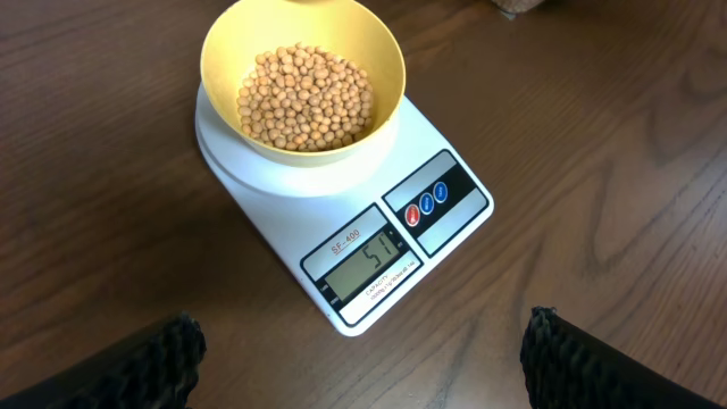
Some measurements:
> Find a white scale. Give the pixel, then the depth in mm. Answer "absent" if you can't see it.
<285, 205>, 252 millimetres
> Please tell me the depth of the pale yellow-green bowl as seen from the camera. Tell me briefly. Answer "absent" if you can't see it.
The camera is separated from the pale yellow-green bowl by 230 millimetres.
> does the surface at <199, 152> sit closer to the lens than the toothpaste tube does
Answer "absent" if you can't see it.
absent
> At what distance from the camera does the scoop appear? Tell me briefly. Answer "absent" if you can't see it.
absent
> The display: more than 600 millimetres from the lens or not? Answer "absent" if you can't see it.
nope
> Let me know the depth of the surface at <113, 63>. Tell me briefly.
The estimated depth of the surface at <113, 63> from the camera is 293 millimetres.
